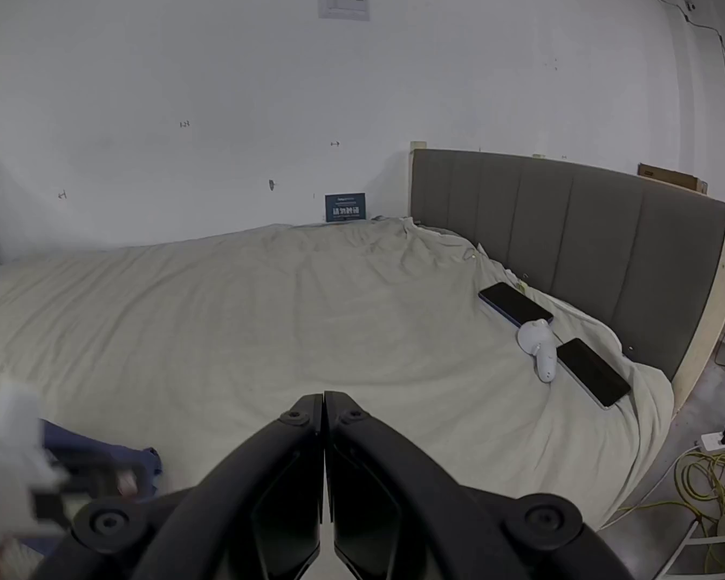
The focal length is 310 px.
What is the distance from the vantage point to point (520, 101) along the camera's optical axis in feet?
4.285

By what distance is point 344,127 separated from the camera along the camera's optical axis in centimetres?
113.6

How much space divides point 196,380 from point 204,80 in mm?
1115

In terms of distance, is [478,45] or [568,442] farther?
[478,45]

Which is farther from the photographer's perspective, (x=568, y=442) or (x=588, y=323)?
(x=588, y=323)

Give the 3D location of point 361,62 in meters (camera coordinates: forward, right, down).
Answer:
(1.033, 0.019, -0.929)

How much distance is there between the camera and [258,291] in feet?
2.177

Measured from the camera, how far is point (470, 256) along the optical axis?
2.632 ft

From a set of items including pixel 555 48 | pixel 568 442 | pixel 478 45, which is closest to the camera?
pixel 568 442

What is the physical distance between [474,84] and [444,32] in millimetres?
291

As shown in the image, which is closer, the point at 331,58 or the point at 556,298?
the point at 556,298

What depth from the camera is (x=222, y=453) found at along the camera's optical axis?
31.0cm

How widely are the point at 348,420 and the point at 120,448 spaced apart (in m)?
0.364

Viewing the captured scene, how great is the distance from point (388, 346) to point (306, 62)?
1.122 metres

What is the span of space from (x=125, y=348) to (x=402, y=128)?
1271 mm

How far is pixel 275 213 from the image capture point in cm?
120.2

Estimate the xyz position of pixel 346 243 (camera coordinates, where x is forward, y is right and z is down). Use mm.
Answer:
(960, -49, -146)

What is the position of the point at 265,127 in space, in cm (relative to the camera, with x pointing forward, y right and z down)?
(104.4, -37.1, -63.6)

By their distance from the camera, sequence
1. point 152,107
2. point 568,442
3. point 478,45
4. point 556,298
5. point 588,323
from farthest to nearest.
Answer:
point 478,45, point 152,107, point 556,298, point 588,323, point 568,442

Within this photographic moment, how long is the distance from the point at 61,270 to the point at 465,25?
203.3 cm

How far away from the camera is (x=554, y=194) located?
542mm

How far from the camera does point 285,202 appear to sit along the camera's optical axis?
119.5 centimetres

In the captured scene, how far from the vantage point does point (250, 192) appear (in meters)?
1.133
